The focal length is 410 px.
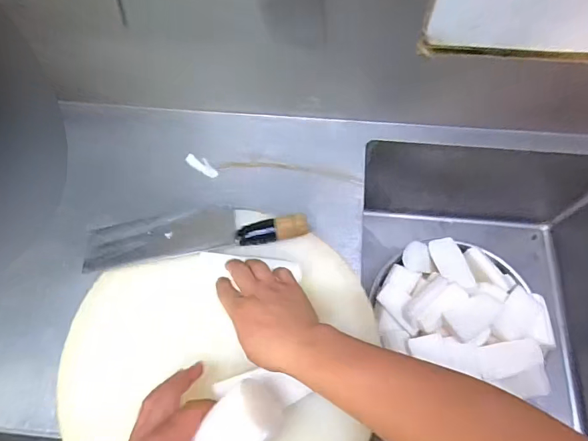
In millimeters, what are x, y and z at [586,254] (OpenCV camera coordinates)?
(564, 65, 782)

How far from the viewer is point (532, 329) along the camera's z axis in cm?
69.4

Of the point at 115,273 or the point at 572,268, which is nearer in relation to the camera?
the point at 115,273

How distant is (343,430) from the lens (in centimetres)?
45.6

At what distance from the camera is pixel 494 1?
1.508ft

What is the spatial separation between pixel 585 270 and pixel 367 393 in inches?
26.07

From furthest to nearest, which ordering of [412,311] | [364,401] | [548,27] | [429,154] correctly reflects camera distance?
[429,154] → [412,311] → [548,27] → [364,401]

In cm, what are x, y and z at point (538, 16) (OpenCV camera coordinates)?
(28.1, -23.5, 46.7)

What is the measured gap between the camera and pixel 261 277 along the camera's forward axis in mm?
463

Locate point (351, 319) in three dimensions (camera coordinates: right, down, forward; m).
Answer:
(0.074, 0.128, 0.525)

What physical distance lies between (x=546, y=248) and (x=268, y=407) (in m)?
0.77

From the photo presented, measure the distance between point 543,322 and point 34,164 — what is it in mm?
857

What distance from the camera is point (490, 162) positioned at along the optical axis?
35.82 inches

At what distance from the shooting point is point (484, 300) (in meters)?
0.68

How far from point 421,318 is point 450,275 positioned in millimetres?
105

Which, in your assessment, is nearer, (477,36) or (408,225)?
(477,36)

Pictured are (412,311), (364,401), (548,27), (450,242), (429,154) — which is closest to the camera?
(364,401)

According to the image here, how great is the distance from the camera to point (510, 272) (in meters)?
0.76

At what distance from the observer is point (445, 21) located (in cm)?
49.0

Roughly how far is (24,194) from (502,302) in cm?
78.2

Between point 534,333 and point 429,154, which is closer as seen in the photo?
point 534,333

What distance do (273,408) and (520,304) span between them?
51.8cm

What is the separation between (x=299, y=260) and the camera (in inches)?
21.11
